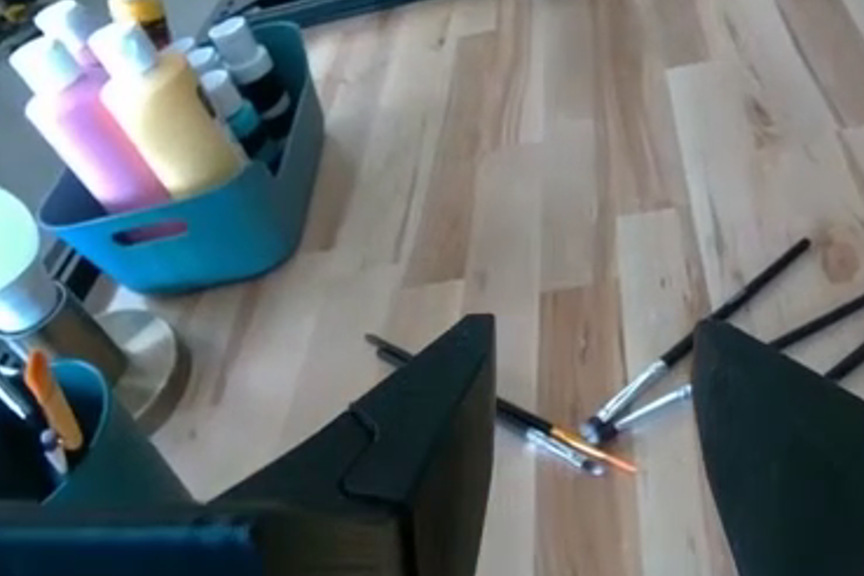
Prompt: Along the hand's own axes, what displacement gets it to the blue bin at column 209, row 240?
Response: Left by 20.1 centimeters / down by 10.1 centimeters / forward by 32.3 centimeters.

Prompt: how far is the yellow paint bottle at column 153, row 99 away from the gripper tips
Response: About 37.4 centimeters.

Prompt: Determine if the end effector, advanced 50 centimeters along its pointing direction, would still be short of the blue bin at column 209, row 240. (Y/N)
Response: N.

